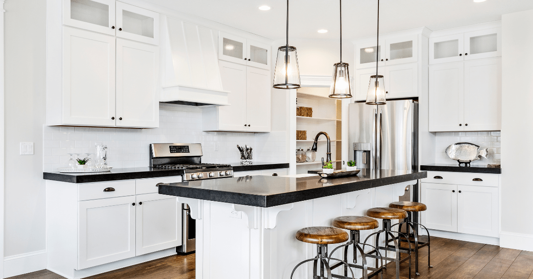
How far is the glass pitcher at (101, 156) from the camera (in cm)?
386.7
